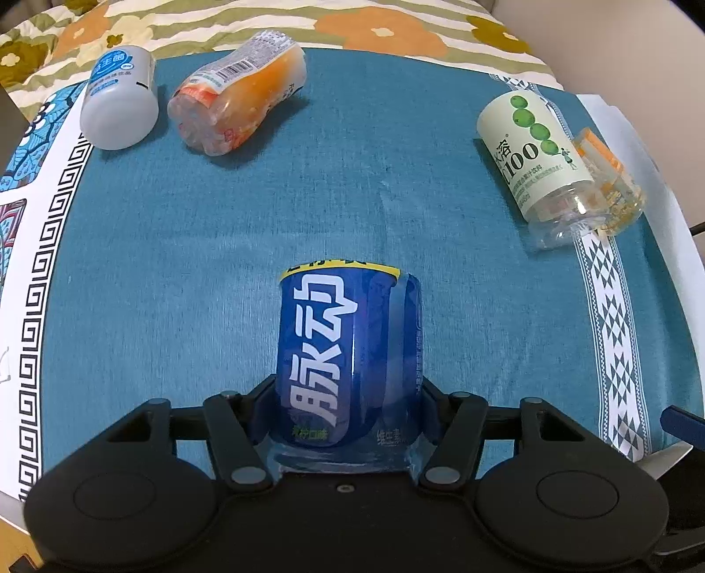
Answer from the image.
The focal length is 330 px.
[request] the camera and the surface at column 554, row 346 less than 100 millimeters apart? Reply YES or NO.
[reply] NO.
[request] Tell me the distance from the viewpoint to the orange-wrapped cup near column 238, row 110. Tell me briefly.
[reply] The z-distance from the camera to the orange-wrapped cup near column 238, row 110 is 160 millimeters.
[request] Give me the depth of the white bottle near column 119, row 106. Tell me briefly.
[reply] The distance from the camera to the white bottle near column 119, row 106 is 150 millimeters.
